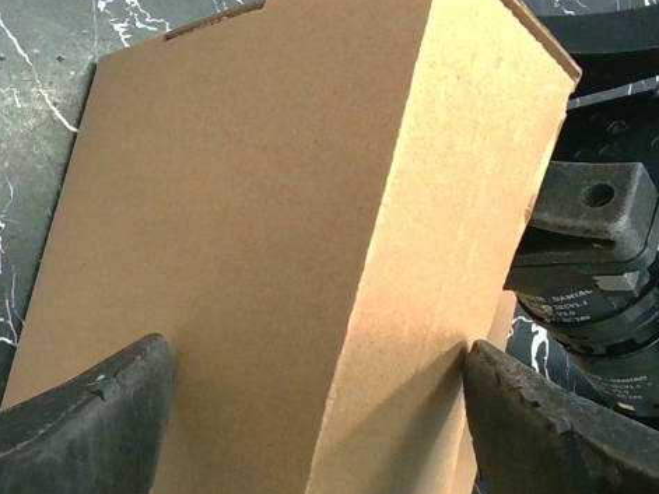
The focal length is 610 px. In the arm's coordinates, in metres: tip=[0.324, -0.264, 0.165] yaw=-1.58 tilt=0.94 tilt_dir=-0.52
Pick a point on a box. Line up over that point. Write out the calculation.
Box: pixel (315, 140)
Where the gripper would land: (313, 340)
Error right in the image ~ -0.007 m
Error up in the image ~ 0.047 m
Image right, in the arm's axes = (cos(yaw), sin(yaw)) = (cos(-1.58), sin(-1.58)) = (-0.009, -1.000)
Image up, in the arm's axes = (-sin(yaw), cos(yaw)) = (1.000, -0.009)
Move = error right * image right + error up * image up = -0.007 * (-0.009, -1.000) + 0.047 * (1.000, -0.009) = (0.047, 0.007) m
Target = tip + move = (0.324, -0.264) + (0.047, 0.007) = (0.371, -0.257) m
Length of the move = sqrt(0.047**2 + 0.007**2) = 0.048 m
Lined up before the move (within 0.02 m)? 0.048 >= 0.02, so no
